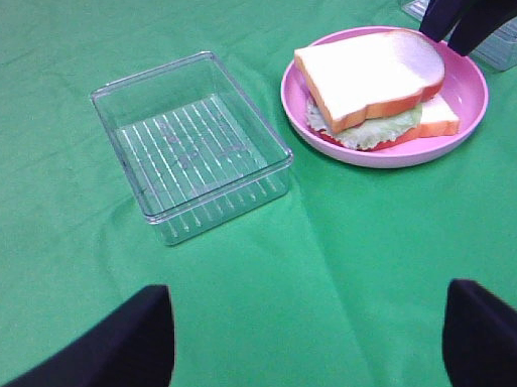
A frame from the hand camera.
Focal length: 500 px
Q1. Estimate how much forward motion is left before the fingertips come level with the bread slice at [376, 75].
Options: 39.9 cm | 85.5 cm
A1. 39.9 cm

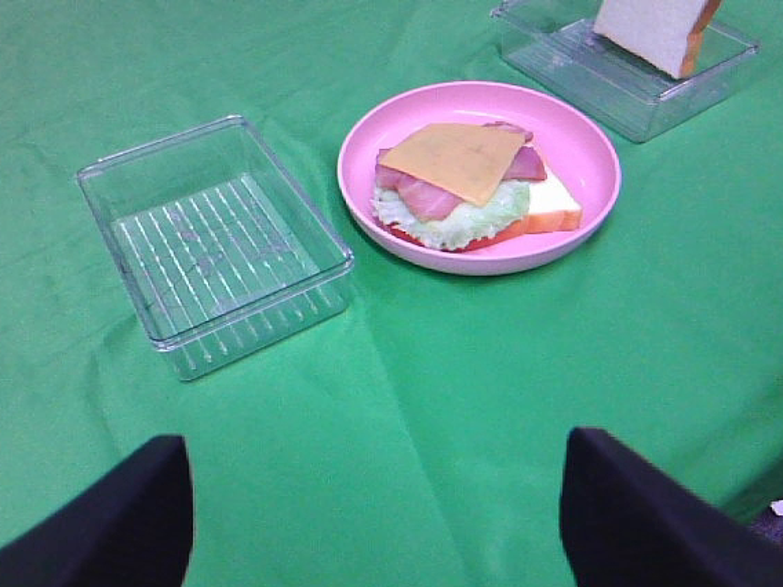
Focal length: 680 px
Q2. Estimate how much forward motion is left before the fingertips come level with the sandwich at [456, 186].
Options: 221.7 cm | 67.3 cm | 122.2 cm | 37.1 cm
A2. 37.1 cm

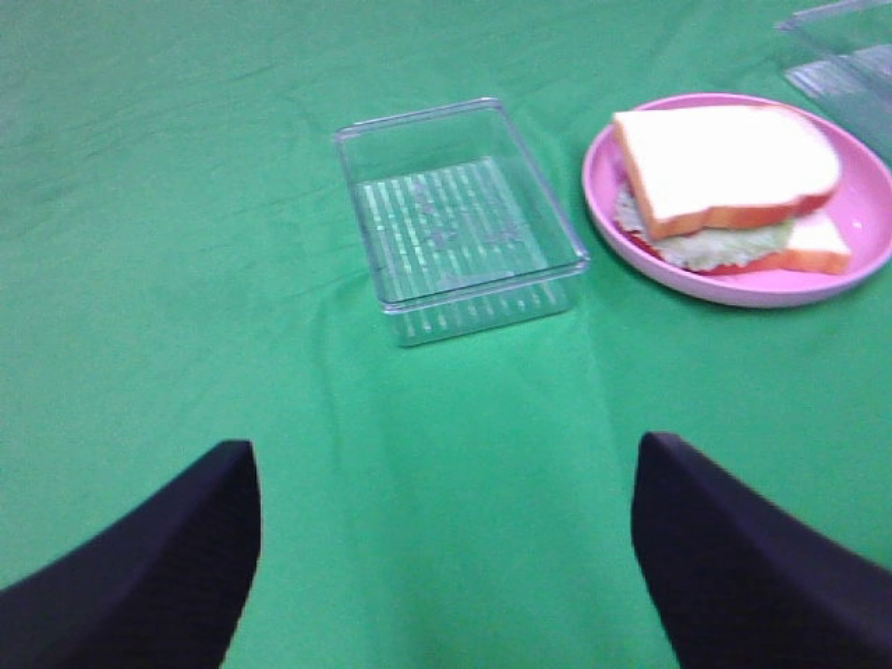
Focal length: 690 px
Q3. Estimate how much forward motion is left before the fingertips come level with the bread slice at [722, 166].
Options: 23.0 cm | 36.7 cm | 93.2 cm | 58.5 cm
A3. 36.7 cm

